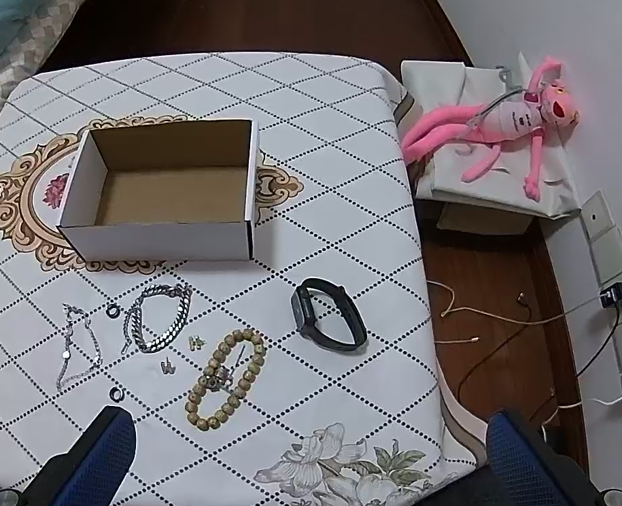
> Which is more close to camera, the spot at 229,93 or the spot at 425,30?
The spot at 229,93.
> Tell me if the spot at 281,424 is beyond 53 centimetres from the camera.
No.
> What depth would a depth sensor at the camera report for the spot at 128,190?
42.4 centimetres.
> Between the spot at 487,411 and the spot at 224,42, which is at greater depth?
The spot at 224,42.
